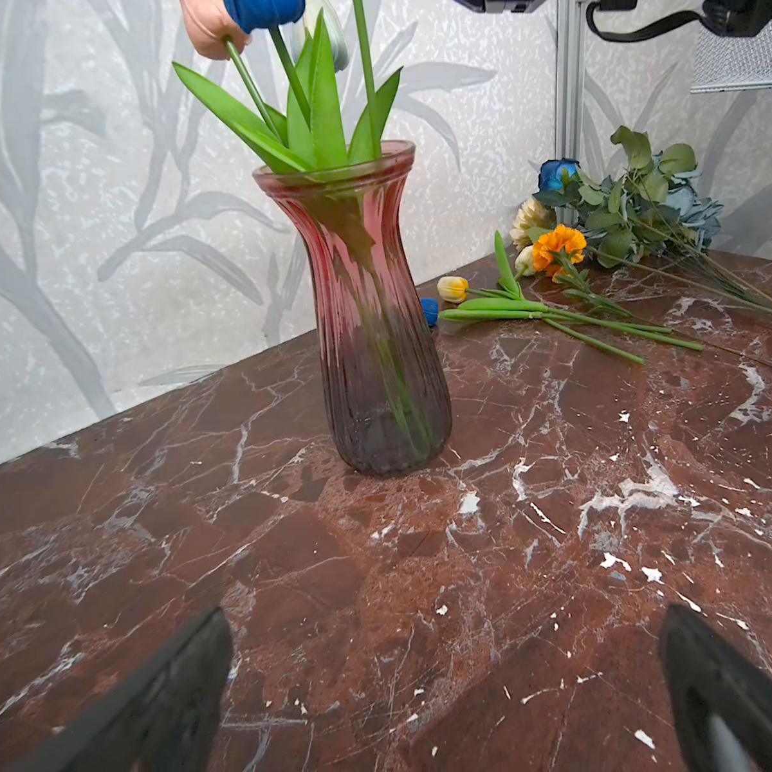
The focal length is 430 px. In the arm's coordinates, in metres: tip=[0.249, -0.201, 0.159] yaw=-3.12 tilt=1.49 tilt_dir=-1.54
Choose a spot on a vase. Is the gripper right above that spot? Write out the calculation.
Vase: pixel (384, 381)
Where the gripper would land: below the picture
Gap right in the picture ≈ -0.048 m
Gap up in the picture ≈ 0.216 m
Picture right, in the arm's axes = (cos(yaw), sin(yaw)) = (cos(-3.12), sin(-3.12)) = (-1.000, -0.022)
Picture up, in the arm's axes = (-sin(yaw), cos(yaw)) = (0.022, -1.000)
Move = gap right × picture right + gap up × picture up = -0.048 × (-1.000, -0.022) + 0.216 × (0.022, -1.000) = (0.053, -0.215) m
New position = tip + move = (0.249, -0.201) + (0.053, -0.215) = (0.302, -0.416) m
Distance to move = √(0.053² + (-0.215)²) = 0.221 m
Lined up (within 0.02 m)? 0.221 ≥ 0.02, so no
